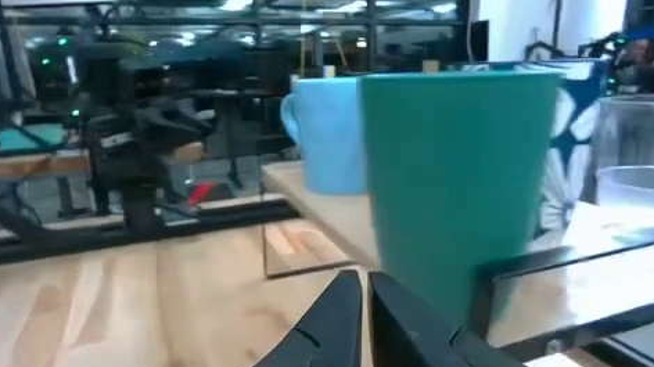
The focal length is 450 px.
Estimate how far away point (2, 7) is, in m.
2.32
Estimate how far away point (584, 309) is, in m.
0.20
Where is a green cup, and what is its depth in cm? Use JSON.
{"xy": [459, 125], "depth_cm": 15.2}
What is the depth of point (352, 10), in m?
3.63
